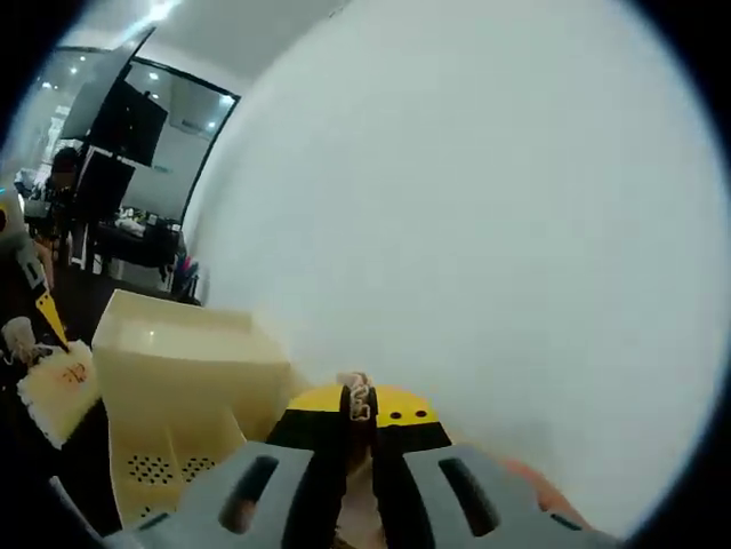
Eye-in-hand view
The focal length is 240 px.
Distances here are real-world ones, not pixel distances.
Straight-line distance, pixel [178, 193] to pixel [313, 263]: 94.4 in.
Straight-line distance, pixel [401, 272] to pixel [288, 167]: 12.1 in.
Straight-line distance, pixel [199, 121] to pixel [184, 432]: 104.5 in.
